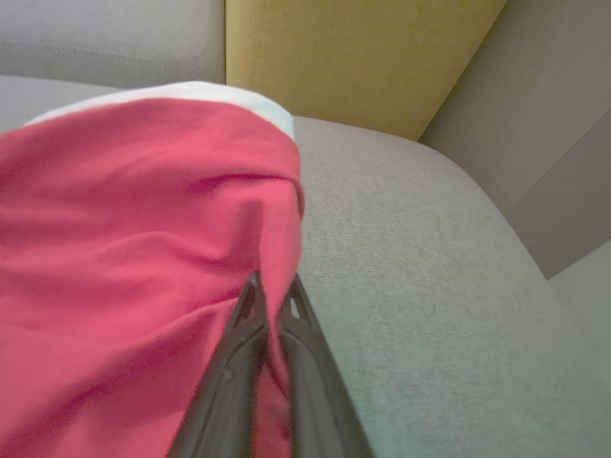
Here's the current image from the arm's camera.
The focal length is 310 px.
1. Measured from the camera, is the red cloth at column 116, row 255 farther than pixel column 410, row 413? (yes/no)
no
